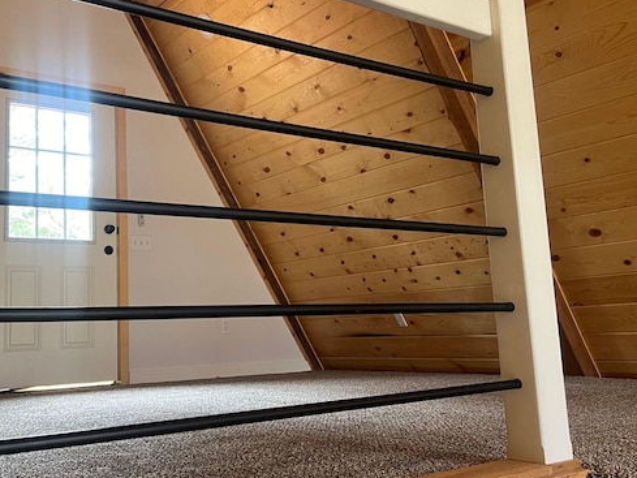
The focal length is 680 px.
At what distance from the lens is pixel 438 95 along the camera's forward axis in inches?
98.6

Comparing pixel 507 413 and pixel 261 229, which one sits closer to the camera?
pixel 507 413

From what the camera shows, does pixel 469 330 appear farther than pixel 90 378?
No

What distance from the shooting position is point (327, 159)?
313 centimetres

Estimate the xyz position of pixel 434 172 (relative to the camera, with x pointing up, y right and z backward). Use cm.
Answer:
(27, 47, -276)

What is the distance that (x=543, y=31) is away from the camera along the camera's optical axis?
223 centimetres

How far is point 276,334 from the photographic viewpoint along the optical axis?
4.45 metres

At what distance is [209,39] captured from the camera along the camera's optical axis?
327 cm

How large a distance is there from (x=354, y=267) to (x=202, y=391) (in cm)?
100

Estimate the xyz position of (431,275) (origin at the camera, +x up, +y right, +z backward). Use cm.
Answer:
(-17, 52, -318)

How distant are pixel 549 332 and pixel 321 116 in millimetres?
2060

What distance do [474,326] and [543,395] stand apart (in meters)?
2.11

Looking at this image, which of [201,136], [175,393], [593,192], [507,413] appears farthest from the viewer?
[201,136]

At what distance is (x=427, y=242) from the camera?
304 cm

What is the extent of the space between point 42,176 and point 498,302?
331cm

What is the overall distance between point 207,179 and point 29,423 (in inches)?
96.8

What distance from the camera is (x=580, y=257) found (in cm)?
259

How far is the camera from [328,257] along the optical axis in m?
3.57

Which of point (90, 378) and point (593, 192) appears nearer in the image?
point (593, 192)

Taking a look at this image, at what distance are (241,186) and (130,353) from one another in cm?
119

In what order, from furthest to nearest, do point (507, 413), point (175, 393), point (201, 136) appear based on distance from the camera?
point (201, 136)
point (175, 393)
point (507, 413)

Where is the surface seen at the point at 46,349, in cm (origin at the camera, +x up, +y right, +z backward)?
(-61, -150, -368)

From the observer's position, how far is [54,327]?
146 inches
